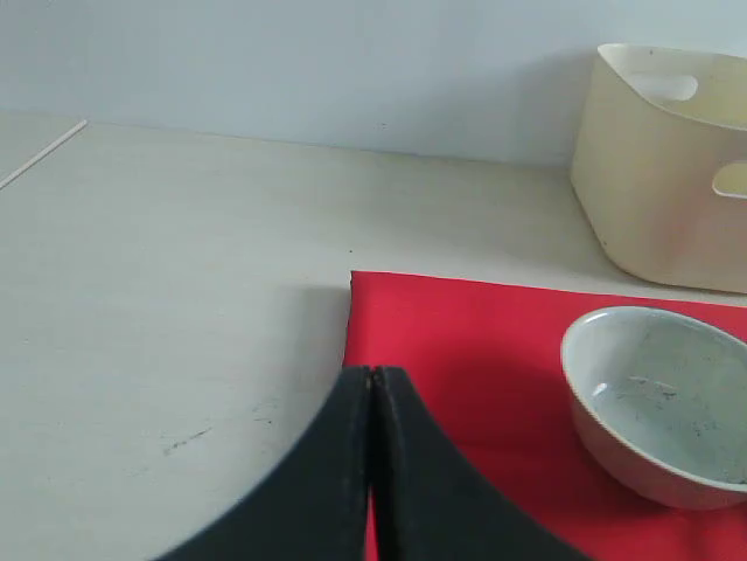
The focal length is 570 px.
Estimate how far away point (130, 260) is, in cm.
46.0
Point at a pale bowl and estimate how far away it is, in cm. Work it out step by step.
Location: (660, 403)
Edge pixels: (653, 309), (653, 500)
Size in pixels = 500 - 309 = 191 px
Real size: about 11.0 cm
Depth = focal length * real size / size in pixels = 570 * 11.0 / 191 = 32.8 cm
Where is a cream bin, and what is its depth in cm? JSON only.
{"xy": [665, 164], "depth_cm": 43.8}
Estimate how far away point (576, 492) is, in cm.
30.0
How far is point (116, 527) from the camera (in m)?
0.28
